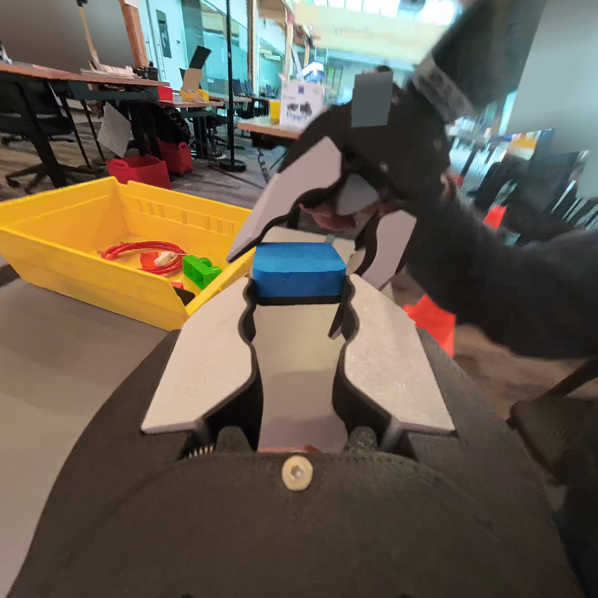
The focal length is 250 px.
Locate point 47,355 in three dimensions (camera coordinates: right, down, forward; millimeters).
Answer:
(-282, 63, 280)

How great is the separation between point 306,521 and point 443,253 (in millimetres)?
311

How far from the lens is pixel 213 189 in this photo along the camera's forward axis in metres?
2.784

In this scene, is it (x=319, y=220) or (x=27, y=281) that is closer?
(x=319, y=220)

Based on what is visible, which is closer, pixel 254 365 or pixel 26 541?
pixel 254 365

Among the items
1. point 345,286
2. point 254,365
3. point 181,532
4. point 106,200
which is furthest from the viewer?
point 106,200

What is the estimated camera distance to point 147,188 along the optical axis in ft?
1.440

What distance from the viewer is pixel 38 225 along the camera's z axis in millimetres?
361

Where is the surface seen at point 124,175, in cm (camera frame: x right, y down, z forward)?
(-153.6, -108.4, 220.3)

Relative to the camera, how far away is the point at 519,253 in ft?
1.017

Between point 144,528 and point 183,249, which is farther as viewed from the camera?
point 183,249

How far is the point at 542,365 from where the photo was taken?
4.495ft

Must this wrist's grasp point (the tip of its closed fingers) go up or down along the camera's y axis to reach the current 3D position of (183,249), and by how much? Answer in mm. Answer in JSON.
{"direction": "up", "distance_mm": 85}

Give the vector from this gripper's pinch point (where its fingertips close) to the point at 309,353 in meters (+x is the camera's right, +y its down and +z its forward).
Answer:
(0.014, 0.082, 0.189)

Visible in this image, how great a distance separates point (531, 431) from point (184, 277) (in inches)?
18.47

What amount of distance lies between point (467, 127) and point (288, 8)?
4325 mm

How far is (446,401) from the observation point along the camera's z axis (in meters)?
0.066

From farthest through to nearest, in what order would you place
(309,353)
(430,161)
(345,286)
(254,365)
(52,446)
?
(309,353) > (52,446) > (430,161) > (345,286) > (254,365)

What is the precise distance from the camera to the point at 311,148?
0.159 metres

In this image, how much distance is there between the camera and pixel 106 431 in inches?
2.35

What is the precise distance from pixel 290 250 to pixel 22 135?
285.8cm

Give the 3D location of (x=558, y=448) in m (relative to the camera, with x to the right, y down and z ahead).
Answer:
(0.223, 0.128, 0.216)

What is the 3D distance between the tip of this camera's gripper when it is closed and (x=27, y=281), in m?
0.444

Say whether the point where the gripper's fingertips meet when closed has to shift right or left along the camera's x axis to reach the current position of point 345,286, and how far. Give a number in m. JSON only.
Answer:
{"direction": "right", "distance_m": 0.022}

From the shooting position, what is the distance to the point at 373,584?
0.037 m

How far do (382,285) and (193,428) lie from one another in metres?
0.150

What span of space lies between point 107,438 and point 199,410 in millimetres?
20
